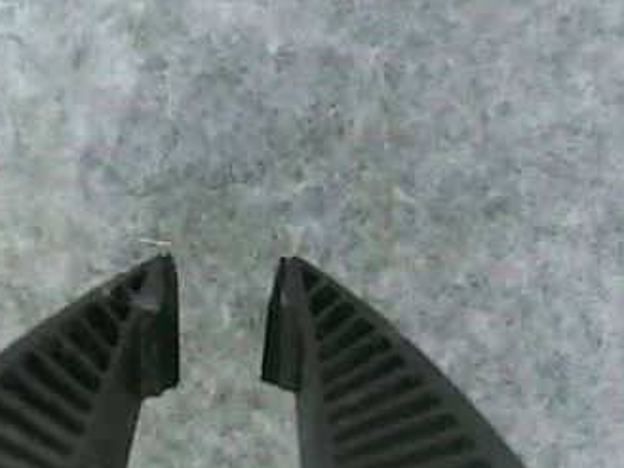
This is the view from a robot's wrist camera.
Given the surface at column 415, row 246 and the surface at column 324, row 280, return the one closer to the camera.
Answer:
the surface at column 324, row 280
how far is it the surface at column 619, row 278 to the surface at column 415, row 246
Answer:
about 3.7cm
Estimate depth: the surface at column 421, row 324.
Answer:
about 15.7cm
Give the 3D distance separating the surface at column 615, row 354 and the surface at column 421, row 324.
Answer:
about 3.5cm
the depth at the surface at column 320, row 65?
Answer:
about 15.1cm
